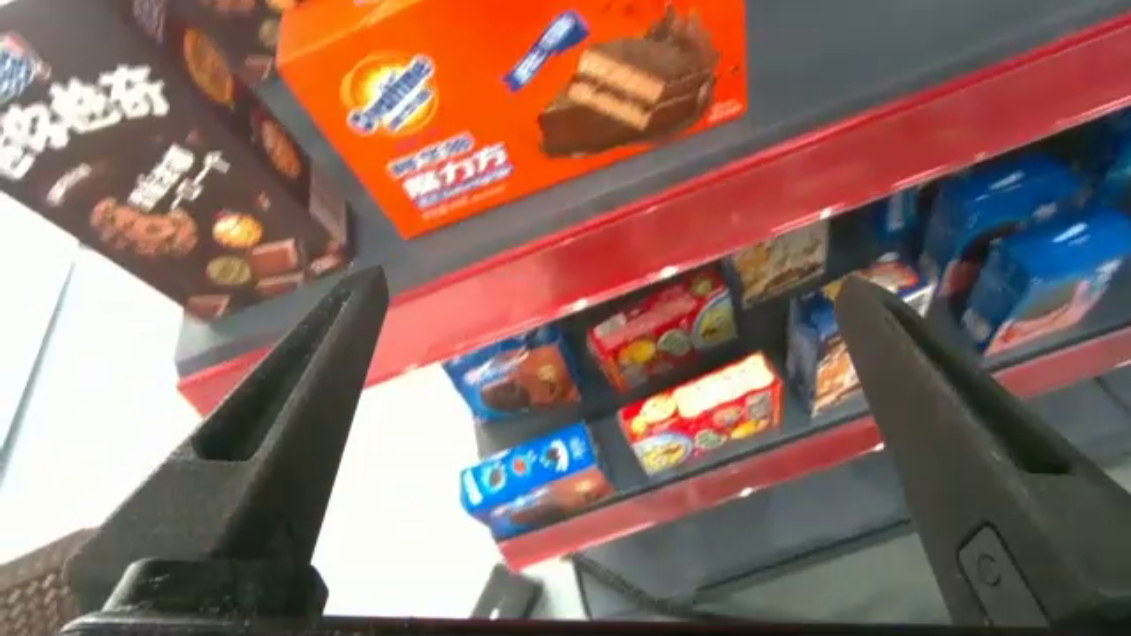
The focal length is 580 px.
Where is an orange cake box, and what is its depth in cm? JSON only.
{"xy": [513, 98], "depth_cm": 23.2}
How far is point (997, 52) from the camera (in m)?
0.251
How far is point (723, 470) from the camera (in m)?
0.591
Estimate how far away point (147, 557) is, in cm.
6.4
